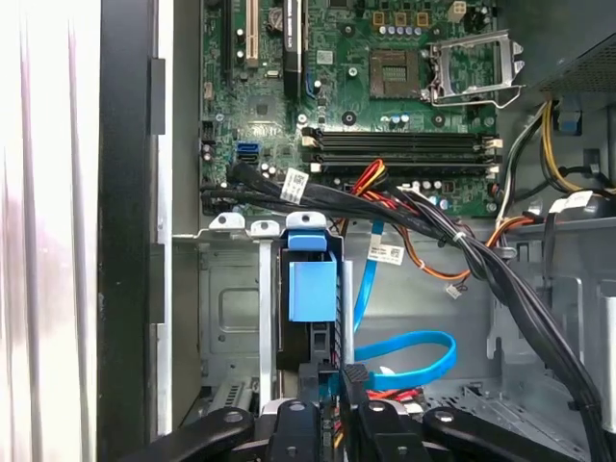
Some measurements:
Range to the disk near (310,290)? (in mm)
Around 166 millimetres.
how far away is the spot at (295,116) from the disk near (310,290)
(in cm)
Straight line: 18.7 centimetres.
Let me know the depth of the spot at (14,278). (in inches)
About 12.3 inches from the camera.
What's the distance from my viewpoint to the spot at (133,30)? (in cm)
About 14.9 centimetres from the camera.
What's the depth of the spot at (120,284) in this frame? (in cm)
Roughly 14.6 centimetres from the viewpoint.
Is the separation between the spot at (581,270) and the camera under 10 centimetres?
no
